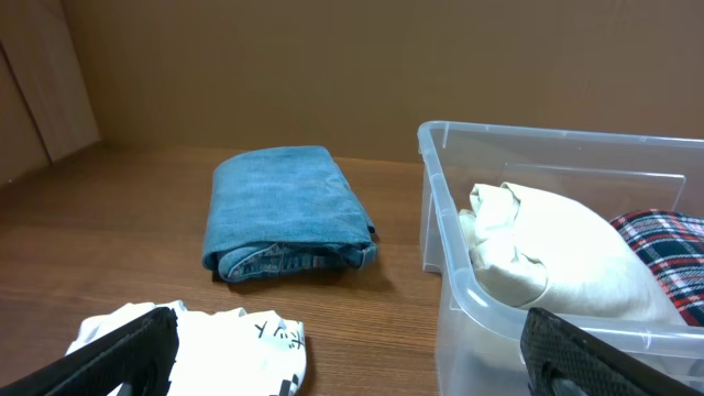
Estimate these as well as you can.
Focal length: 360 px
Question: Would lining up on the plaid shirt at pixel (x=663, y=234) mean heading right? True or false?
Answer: True.

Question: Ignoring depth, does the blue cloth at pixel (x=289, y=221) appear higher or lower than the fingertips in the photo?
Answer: Higher.

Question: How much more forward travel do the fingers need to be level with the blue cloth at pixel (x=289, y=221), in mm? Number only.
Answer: 241

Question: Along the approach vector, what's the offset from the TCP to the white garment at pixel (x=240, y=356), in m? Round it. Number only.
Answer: 0.10

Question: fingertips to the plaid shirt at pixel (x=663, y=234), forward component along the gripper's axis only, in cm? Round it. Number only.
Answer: 21

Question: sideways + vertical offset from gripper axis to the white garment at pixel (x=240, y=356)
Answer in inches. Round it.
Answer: 3 to the left / 5 down

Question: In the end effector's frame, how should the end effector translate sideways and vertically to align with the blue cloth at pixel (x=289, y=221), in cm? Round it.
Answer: 6 to the left / 11 down

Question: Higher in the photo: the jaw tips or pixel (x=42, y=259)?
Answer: Pixel (x=42, y=259).

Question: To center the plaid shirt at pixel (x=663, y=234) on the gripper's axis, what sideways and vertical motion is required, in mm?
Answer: 290 to the right / 103 down

